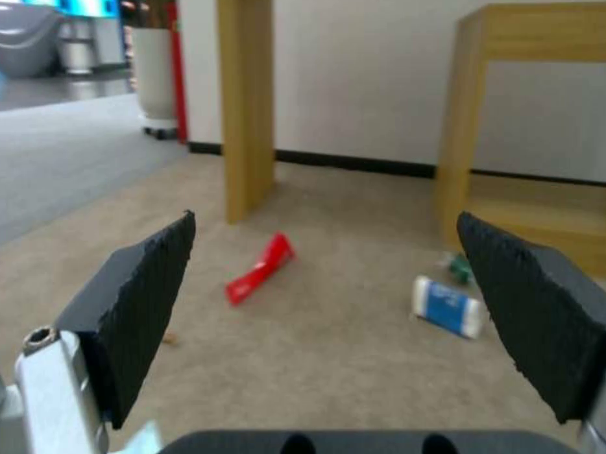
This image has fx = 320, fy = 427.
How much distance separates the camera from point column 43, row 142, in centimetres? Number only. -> 183.9
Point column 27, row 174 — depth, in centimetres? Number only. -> 137.0
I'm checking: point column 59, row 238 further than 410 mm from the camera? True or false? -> True.
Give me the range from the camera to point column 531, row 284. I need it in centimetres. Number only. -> 8.6
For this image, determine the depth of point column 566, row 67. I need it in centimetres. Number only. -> 118.8
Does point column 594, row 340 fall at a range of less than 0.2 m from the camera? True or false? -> True.
